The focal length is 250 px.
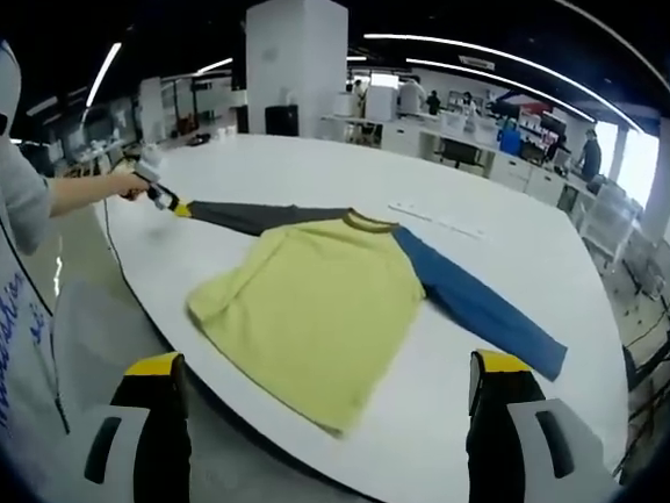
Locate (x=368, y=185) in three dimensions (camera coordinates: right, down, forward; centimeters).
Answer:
(10.7, -20.8, 75.1)

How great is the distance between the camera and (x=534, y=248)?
0.511 metres

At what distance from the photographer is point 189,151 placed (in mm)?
1247

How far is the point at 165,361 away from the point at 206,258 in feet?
1.318

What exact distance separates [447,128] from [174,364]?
2.597 meters

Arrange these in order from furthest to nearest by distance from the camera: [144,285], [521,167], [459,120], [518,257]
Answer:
1. [459,120]
2. [521,167]
3. [518,257]
4. [144,285]

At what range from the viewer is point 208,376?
25.0 centimetres

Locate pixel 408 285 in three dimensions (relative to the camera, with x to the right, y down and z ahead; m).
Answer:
(0.122, 0.056, 0.396)

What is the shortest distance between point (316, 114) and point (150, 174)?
2865 millimetres

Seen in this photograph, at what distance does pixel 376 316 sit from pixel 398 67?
23.184 feet

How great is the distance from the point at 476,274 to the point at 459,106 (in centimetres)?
661.9

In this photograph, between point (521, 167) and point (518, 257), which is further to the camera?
point (521, 167)

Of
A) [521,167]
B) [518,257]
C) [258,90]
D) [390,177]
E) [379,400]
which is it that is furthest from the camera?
[258,90]

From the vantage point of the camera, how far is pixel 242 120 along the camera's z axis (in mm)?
3196

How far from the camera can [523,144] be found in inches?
66.78

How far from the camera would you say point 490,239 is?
0.530 metres

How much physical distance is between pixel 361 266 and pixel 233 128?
1.620 metres

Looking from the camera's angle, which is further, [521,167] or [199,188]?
[521,167]

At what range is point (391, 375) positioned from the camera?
0.270 metres

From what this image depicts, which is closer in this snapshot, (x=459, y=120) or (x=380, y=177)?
(x=380, y=177)

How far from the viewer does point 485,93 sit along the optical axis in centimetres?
446.1

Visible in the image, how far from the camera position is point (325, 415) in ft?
0.742

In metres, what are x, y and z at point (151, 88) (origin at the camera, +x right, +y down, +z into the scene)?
(-4.550, -4.077, 3.813)
